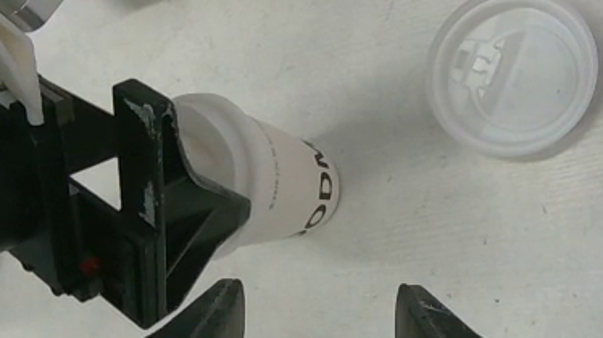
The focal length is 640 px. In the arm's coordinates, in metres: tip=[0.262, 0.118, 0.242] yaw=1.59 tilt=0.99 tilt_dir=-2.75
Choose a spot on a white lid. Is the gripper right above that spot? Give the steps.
White lid: at (513, 58)
Where the gripper would land: (529, 259)
Error right in the picture ≈ -0.005 m
Error up in the picture ≈ 0.113 m
Picture right, in the arm's axes = (cos(yaw), sin(yaw)) = (cos(1.59), sin(1.59)) = (-0.019, 1.000)
Picture up, in the arm's axes = (-sin(yaw), cos(yaw)) = (-1.000, -0.019)
Move = error right × picture right + error up × picture up = -0.005 × (-0.019, 1.000) + 0.113 × (-1.000, -0.019) = (-0.113, -0.007) m
New position = tip + move = (0.262, 0.118) + (-0.113, -0.007) = (0.149, 0.111) m
Distance to move = √((-0.113)² + (-0.007)²) = 0.113 m
Lined up (within 0.02 m)? 0.113 ≥ 0.02, so no
